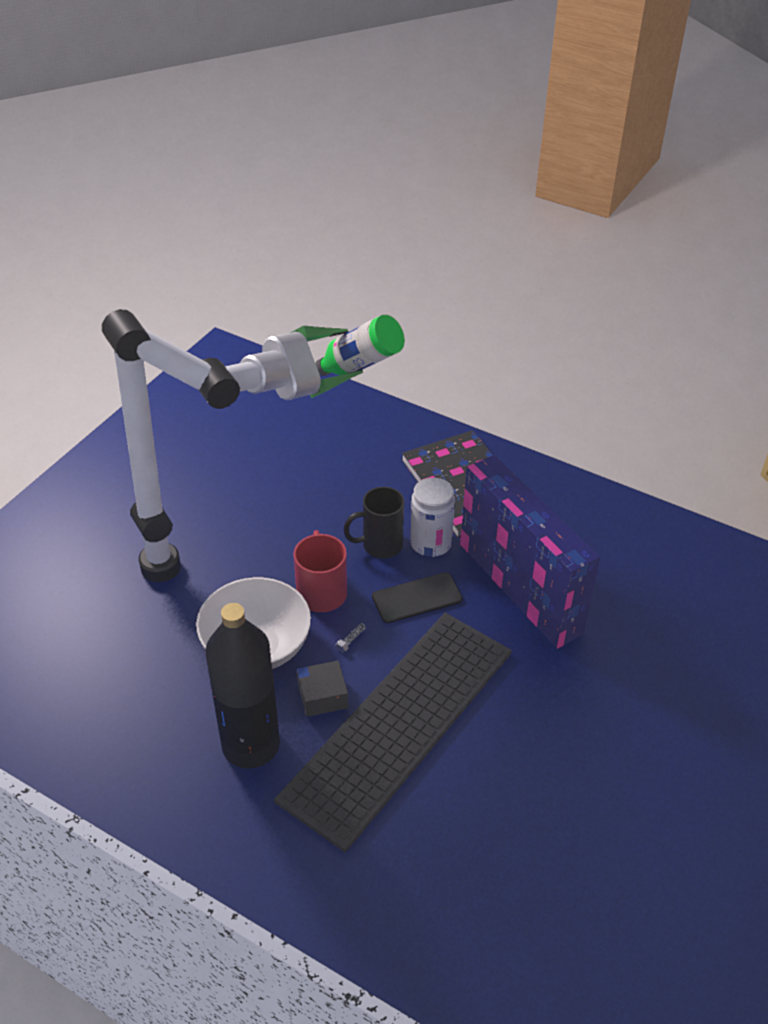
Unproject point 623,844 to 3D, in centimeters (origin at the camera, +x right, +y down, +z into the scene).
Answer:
(33.7, 46.8, 158.7)

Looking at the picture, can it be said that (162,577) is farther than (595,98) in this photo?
No

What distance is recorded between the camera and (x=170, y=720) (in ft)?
5.66

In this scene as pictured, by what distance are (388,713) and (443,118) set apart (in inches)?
129.62

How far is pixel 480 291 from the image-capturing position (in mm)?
3605

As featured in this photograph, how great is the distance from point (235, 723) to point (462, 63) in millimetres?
3919

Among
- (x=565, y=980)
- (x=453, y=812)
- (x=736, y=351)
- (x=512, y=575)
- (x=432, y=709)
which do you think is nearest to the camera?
(x=565, y=980)

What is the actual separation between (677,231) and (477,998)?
3032 millimetres

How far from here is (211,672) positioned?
152.6 cm

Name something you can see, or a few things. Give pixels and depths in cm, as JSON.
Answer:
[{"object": "box", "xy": [322, 688], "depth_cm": 172.0}, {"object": "bolt", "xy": [349, 638], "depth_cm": 182.1}]

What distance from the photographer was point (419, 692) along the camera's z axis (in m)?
1.75

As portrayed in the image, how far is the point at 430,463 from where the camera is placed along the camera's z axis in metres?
2.11

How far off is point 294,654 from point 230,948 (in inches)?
19.21

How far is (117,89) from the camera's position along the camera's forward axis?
4584mm

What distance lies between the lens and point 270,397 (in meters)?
2.27

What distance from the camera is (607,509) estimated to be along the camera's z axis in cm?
205.2

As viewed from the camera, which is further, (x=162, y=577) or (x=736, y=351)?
(x=736, y=351)

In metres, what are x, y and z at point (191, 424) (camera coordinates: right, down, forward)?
(-0.377, -0.171, 2.206)
